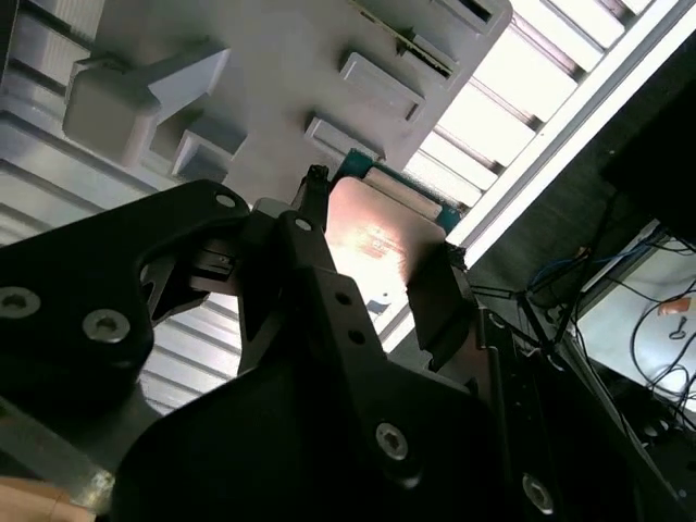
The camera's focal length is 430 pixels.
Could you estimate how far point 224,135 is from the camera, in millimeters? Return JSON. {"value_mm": 289}
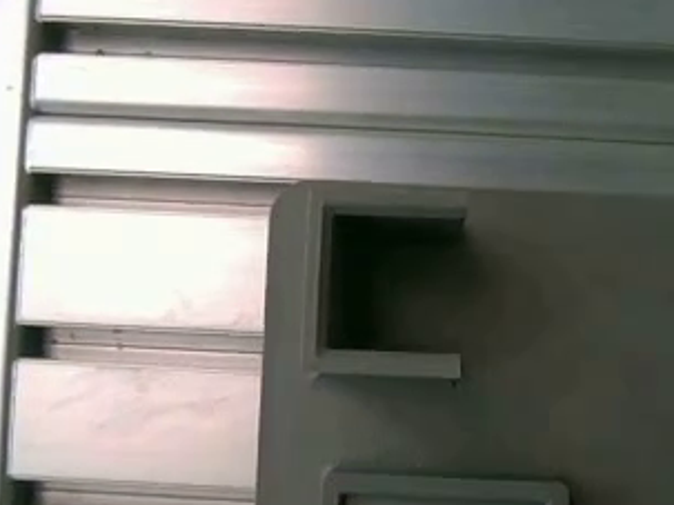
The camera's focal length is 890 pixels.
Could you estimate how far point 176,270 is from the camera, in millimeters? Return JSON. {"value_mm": 233}
